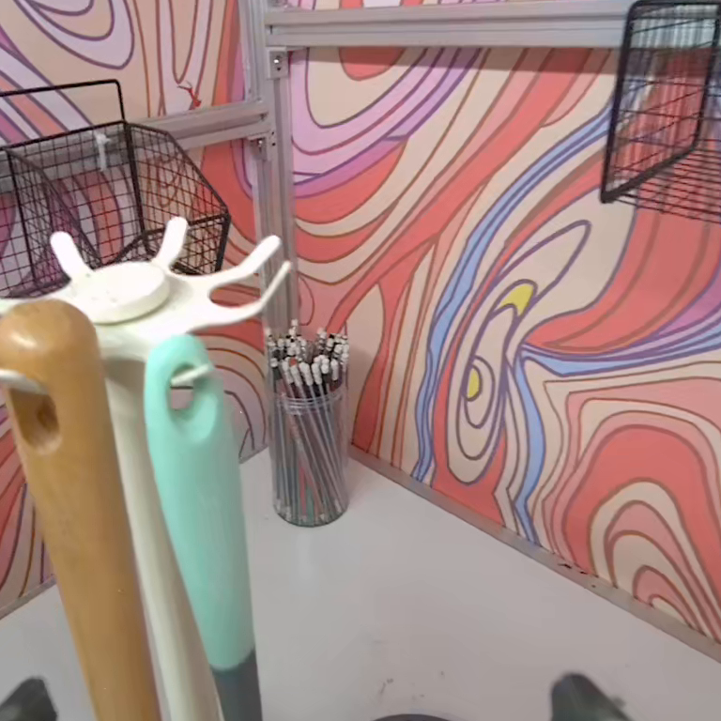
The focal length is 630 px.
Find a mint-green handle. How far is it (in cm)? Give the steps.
Location: (188, 436)
Opposite edges: (163, 511), (241, 496)
Span in the image = sqrt((241 - 163)^2 + (511 - 496)^2) = 79 px
Physical span ≈ 1.9 cm
Distance from the camera = focal length * physical span / span in the image = 630 * 1.9 / 79 = 15.2 cm
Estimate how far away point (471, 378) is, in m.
0.671
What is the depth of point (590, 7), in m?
0.439
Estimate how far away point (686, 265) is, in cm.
49.2
